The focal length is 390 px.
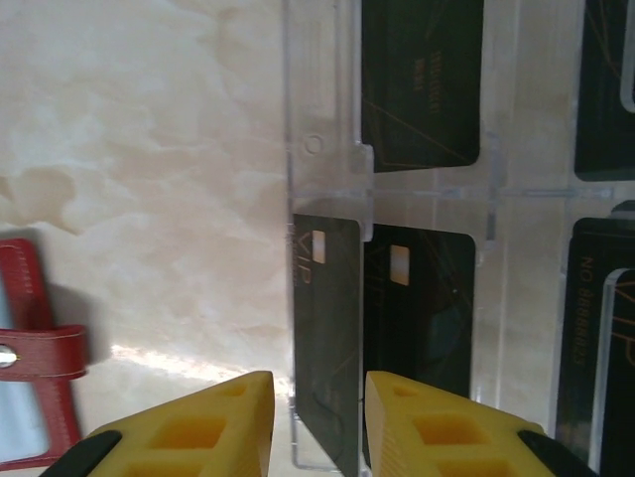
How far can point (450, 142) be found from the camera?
9.3cm

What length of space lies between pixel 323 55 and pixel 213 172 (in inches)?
2.52

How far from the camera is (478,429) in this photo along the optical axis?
6.6 centimetres

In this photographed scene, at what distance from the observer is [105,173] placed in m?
0.164

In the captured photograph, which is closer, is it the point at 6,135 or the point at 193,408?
the point at 193,408

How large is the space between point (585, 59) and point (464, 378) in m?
0.076

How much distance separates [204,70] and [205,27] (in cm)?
1.6

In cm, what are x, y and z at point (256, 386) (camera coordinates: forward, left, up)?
(8.0, 1.3, -3.0)

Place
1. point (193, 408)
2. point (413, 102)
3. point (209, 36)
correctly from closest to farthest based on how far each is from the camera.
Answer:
point (193, 408)
point (413, 102)
point (209, 36)

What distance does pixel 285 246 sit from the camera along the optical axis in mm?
163

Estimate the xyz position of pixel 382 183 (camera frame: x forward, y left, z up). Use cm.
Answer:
(11.7, -1.9, 1.8)

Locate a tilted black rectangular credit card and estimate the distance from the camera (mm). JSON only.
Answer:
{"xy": [327, 328], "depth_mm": 136}

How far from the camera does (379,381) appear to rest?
3.26 inches

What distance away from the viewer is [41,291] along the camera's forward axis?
0.168m

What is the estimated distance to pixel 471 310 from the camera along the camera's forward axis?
9.2 cm

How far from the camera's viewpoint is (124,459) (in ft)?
0.187

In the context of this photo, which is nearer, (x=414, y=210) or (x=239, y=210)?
(x=414, y=210)

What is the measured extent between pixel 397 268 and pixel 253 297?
7.5 centimetres

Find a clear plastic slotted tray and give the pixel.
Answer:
(322, 159)
